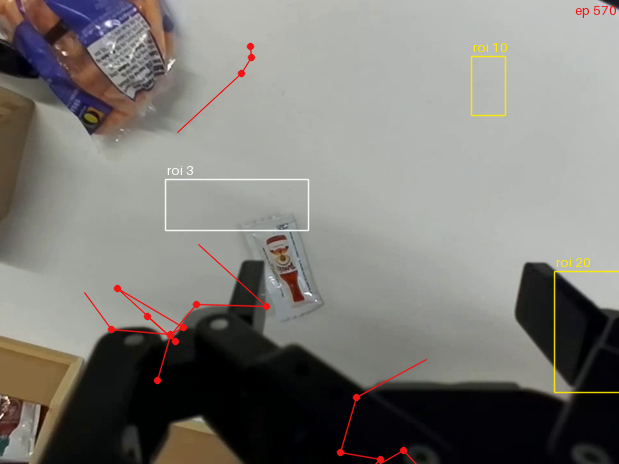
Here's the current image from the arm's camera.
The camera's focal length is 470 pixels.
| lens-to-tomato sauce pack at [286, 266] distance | 0.362 m. |
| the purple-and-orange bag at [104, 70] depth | 0.252 m. |
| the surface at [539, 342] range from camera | 0.148 m. |
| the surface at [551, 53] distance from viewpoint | 0.303 m. |
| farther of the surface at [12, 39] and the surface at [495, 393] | The surface at [12, 39]. |
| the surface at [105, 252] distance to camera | 0.350 m. |
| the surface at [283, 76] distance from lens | 0.299 m. |
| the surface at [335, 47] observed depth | 0.294 m. |
